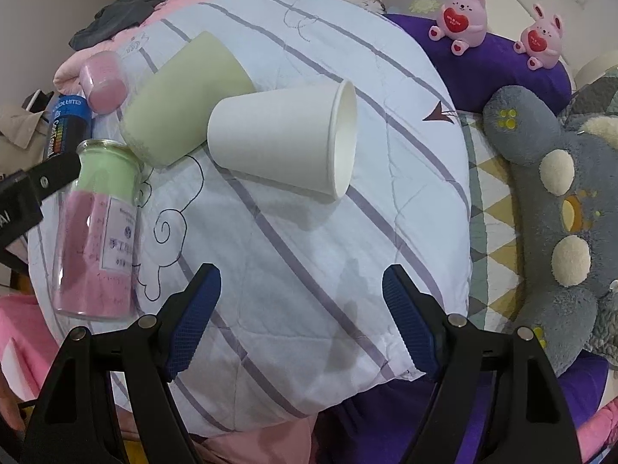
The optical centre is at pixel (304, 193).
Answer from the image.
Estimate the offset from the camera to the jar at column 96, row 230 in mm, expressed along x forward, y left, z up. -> (137, 136, -21)
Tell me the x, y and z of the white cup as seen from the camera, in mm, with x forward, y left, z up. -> (134, 2, 32)
